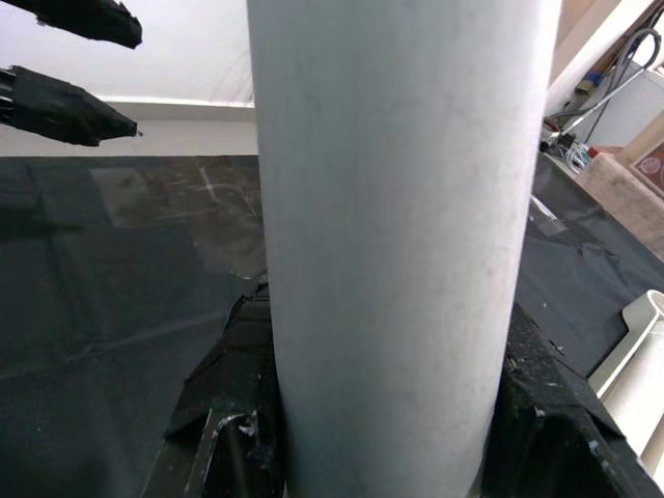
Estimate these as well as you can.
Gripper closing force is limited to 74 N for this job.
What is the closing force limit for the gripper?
The gripper's closing force is limited to 74 N.
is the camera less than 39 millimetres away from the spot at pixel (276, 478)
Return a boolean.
false
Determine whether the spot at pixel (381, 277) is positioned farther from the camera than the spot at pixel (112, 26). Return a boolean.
false
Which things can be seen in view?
Pale cylinder, black gripper parts, dark sheeting, white tube-like piece, cables, pale wall
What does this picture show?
A close view from a robot's gripper shows its black jaws around a pale cylindrical tube, above a surface covered in dark sheeting.
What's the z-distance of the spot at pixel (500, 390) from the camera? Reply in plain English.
The depth of the spot at pixel (500, 390) is 63 millimetres.
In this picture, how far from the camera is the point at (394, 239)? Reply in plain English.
From where the picture was taken, the point at (394, 239) is about 50 millimetres away.
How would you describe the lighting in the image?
Bright at the top, dimmer below
